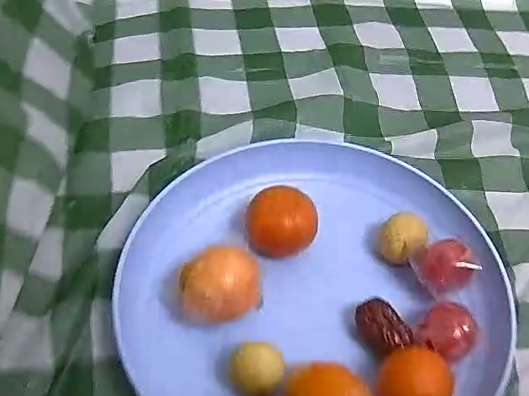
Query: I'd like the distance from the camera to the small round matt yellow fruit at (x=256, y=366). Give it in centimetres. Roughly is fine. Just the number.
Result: 28
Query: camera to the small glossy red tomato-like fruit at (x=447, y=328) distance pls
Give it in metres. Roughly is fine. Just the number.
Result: 0.28
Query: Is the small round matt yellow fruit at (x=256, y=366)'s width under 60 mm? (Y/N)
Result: Y
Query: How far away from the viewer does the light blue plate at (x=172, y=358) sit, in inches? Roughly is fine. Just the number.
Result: 12
